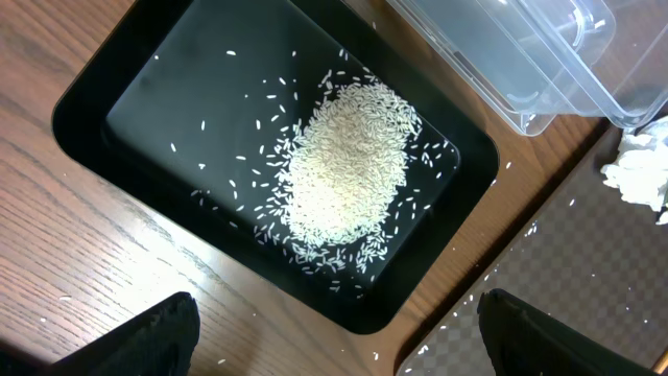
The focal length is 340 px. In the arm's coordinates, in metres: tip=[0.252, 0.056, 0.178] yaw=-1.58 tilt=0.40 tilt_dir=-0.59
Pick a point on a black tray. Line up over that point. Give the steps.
Black tray: at (161, 81)
Spot straight below the gripper: (282, 202)
Error right in the image: about -0.088 m
Error up in the image: about 0.091 m
Image right, in the arm's axes = (cos(yaw), sin(yaw)) = (cos(-1.58), sin(-1.58)) = (-0.009, -1.000)
Image up, in the arm's axes = (-sin(yaw), cos(yaw)) = (1.000, -0.009)
Move = error right * image right + error up * image up = -0.088 * (-0.009, -1.000) + 0.091 * (1.000, -0.009) = (0.092, 0.087) m
New position = tip + move = (0.252, 0.056) + (0.092, 0.087) = (0.344, 0.143) m
Distance to move = sqrt(0.092^2 + 0.087^2) = 0.127 m
Lined up already (within 0.02 m)? 0.127 >= 0.02, so no
